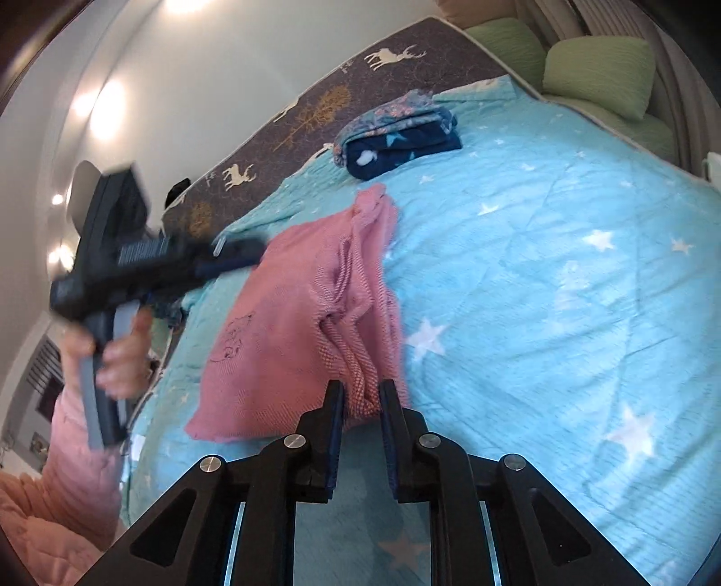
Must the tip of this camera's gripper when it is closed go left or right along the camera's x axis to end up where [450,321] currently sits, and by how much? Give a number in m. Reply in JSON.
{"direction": "right", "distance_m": 0.048}

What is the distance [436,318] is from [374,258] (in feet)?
0.228

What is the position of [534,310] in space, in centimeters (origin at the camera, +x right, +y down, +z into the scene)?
(8.9, -0.3, 12.6)

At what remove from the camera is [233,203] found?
4.050 ft

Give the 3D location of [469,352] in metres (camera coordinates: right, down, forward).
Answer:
(0.053, 0.018, 0.130)

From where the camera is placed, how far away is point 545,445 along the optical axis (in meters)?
0.082

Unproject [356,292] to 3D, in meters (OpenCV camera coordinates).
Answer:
(-0.004, -0.015, 0.173)

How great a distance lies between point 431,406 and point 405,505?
1.87 inches

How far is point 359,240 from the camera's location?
0.690 feet

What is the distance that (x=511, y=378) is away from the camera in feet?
0.359

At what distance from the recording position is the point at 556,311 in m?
0.119

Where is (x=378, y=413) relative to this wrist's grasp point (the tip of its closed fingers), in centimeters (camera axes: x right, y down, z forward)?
(0.7, 1.1, 0.1)

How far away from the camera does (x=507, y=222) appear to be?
0.195 meters

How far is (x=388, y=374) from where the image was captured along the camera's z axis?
0.139m

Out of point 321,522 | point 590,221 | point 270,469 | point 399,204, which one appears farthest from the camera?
point 399,204

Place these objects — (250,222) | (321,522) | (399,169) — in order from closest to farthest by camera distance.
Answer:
(321,522) < (399,169) < (250,222)

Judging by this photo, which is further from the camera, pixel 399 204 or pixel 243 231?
pixel 243 231

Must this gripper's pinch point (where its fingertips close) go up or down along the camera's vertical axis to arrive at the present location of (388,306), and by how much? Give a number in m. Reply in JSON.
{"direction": "up", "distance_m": 0.043}

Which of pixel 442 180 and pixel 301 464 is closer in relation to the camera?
pixel 301 464

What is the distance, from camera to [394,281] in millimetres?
199

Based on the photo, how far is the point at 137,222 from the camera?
4.97 inches

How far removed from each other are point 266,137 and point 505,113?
111.0 cm

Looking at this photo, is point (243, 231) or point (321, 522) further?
point (243, 231)

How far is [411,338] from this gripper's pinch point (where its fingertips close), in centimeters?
4.5

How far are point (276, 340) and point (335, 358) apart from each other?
5.0 cm

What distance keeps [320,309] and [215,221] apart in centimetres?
146.7

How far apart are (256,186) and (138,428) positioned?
3.865ft
